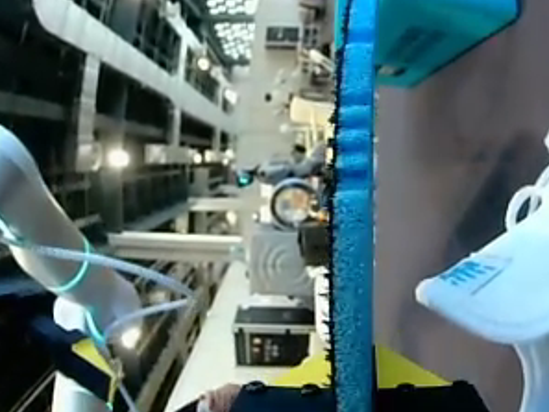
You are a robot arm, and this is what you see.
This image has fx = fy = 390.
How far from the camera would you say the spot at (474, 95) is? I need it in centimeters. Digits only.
40.7
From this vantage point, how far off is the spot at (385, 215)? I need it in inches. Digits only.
32.2
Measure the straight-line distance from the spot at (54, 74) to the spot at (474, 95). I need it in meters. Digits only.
6.196
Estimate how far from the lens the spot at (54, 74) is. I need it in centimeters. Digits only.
504.5
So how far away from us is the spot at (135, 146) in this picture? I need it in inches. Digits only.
284.2
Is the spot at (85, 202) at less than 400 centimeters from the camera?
No
